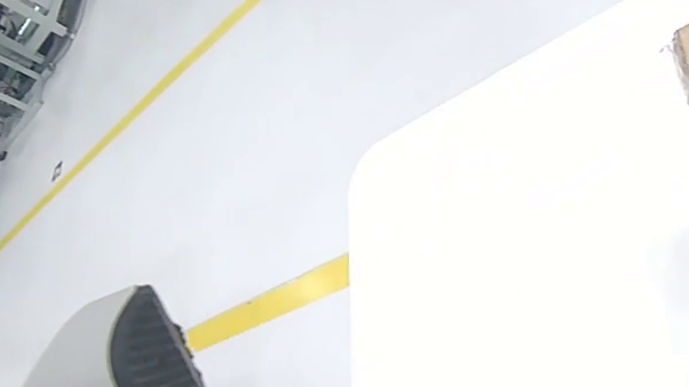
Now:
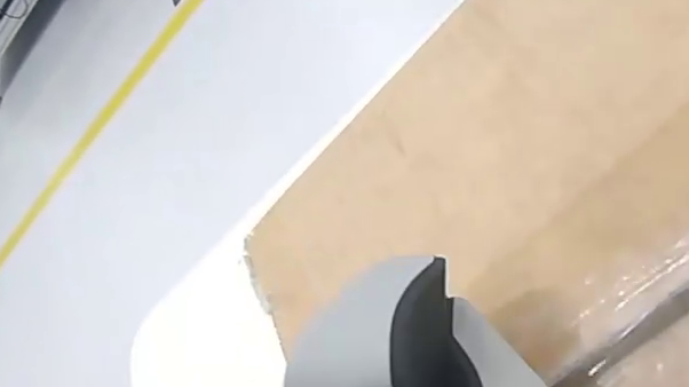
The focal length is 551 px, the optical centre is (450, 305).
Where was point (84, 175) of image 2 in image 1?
[265, 13]
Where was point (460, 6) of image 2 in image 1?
out of view
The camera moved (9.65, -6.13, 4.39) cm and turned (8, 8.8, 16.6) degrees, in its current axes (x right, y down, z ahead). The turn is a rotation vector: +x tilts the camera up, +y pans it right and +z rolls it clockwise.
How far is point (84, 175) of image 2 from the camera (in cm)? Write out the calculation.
In image 1: (265, 13)
Lens distortion: too large to triangulate
Depth ≈ 207.1 cm
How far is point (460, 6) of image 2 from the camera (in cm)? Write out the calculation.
In image 1: out of view, so can't triangulate
Depth ≈ 17.0 cm
